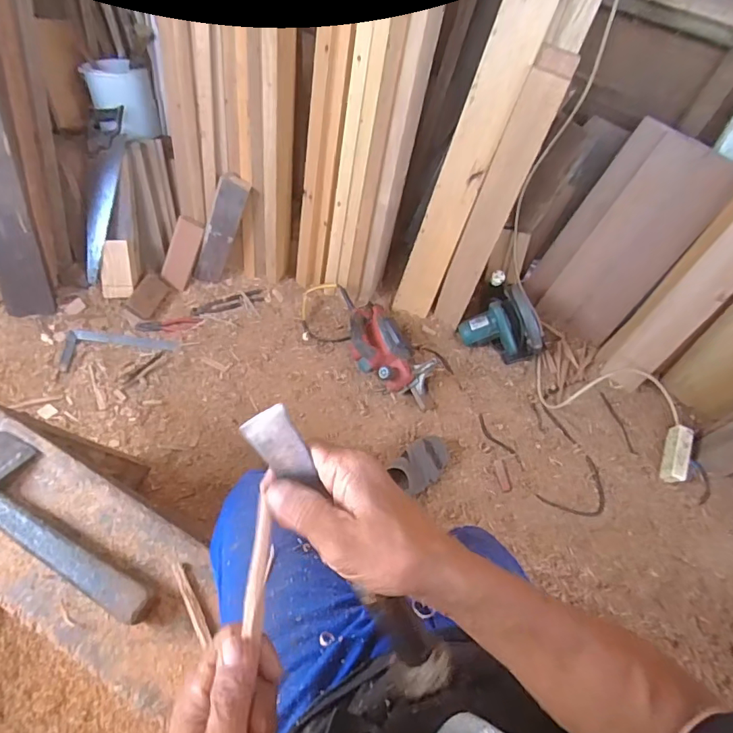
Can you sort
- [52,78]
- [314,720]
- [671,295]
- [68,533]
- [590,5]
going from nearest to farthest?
[314,720] → [68,533] → [590,5] → [671,295] → [52,78]

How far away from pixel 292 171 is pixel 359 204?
20.9cm

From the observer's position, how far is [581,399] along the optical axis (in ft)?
4.396

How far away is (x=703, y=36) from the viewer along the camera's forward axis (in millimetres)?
1021

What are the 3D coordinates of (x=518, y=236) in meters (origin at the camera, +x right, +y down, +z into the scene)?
(0.448, -0.382, 1.395)

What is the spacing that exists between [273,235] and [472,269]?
574 millimetres

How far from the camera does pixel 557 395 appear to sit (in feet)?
4.441

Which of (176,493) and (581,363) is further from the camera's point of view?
(581,363)

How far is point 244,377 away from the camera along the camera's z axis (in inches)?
53.88

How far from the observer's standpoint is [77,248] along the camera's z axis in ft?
4.662

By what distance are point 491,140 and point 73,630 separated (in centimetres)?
117.5

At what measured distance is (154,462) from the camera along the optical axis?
4.013 feet

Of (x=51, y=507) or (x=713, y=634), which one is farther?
(x=713, y=634)

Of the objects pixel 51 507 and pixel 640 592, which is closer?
pixel 51 507

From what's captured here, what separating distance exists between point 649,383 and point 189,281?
1.361m

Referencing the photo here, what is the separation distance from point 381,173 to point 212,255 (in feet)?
1.884

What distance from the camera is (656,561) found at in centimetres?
120.2

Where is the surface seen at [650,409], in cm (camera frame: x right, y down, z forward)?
(78.2, 11.8, 130.3)

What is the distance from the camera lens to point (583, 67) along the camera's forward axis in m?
1.140

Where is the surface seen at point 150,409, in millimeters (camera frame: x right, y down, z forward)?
(-588, 117, 1293)

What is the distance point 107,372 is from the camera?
52.16 inches

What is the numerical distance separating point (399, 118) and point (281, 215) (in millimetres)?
439

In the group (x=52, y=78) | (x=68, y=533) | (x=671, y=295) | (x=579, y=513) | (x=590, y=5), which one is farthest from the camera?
(x=52, y=78)
